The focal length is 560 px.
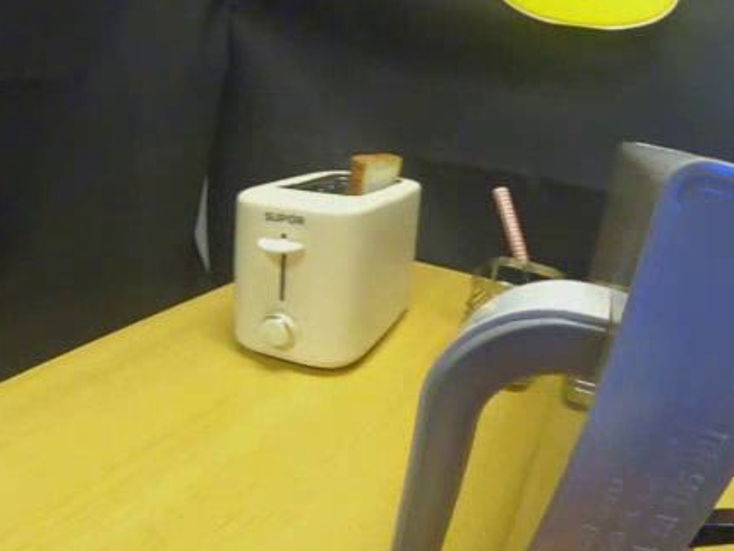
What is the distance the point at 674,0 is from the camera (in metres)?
0.610

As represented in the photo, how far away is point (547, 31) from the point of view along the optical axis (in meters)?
0.714

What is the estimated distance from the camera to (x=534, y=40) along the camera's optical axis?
72.9 centimetres

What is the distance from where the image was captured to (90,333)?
2.713 feet

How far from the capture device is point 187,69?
859mm

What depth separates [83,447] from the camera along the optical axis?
0.360m

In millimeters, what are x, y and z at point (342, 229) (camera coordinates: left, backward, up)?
(19, -435, 42)

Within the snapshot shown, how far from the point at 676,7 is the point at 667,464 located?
2.638 feet

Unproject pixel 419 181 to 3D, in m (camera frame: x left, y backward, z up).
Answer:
(-0.080, -0.861, 0.170)

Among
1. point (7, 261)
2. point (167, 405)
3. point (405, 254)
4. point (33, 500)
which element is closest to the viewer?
point (33, 500)

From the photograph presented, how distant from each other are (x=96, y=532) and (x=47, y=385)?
0.222 meters

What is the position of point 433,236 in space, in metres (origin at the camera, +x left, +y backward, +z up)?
(-0.102, -0.871, 0.072)

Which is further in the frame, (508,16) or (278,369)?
(508,16)

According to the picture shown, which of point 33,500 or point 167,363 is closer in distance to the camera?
point 33,500

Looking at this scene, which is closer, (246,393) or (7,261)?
(246,393)

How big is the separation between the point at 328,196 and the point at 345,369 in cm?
17.4

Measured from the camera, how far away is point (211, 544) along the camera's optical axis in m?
0.275

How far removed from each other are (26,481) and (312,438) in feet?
0.702

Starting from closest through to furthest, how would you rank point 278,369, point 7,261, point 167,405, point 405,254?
point 167,405
point 278,369
point 405,254
point 7,261

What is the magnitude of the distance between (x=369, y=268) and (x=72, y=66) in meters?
0.590

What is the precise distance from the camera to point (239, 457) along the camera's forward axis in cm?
36.0

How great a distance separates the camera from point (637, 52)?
662 mm

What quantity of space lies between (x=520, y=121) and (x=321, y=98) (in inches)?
13.01
